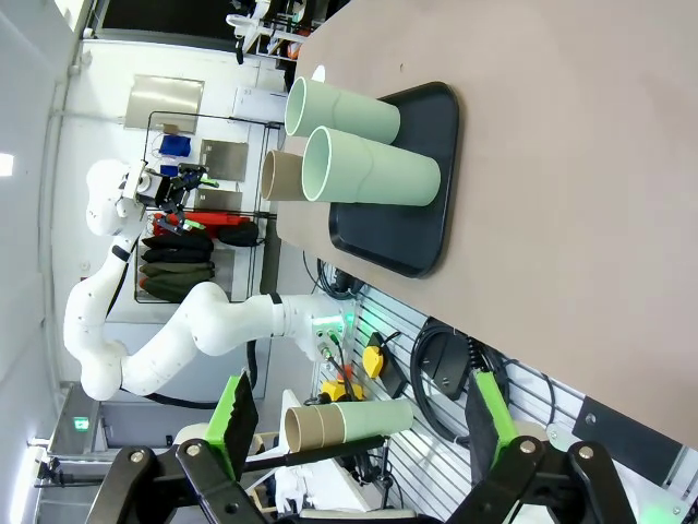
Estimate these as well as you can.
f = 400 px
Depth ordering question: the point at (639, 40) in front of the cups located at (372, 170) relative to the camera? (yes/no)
yes

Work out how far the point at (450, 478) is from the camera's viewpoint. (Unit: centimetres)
It's roughly 64.5 centimetres from the lens.

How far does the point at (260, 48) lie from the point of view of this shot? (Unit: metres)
3.466 metres, roughly.

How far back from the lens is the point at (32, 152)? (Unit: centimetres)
266.2 centimetres or so.

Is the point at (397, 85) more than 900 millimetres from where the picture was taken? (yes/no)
no

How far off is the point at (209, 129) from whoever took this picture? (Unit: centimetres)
391.9 centimetres, roughly.

